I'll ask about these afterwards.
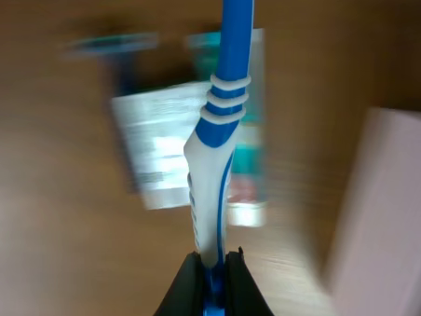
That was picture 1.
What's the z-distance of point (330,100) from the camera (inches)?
9.2 inches, roughly.
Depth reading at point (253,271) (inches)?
It's about 11.1 inches away.
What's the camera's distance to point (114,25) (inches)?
Approximately 8.2 inches.
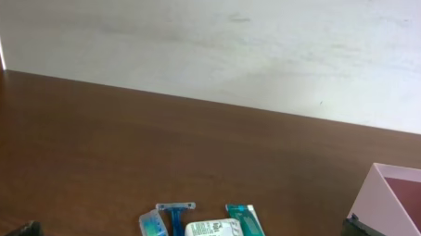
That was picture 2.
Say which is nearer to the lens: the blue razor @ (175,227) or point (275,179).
Going with the blue razor @ (175,227).
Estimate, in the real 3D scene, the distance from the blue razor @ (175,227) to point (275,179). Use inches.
It comes to 6.7 inches.
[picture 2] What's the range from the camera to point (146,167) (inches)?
16.5 inches or so.
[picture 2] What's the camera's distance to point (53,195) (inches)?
It's roughly 13.6 inches from the lens.
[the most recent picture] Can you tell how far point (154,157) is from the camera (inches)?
About 17.4 inches.
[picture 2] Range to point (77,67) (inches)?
The depth is 25.9 inches.
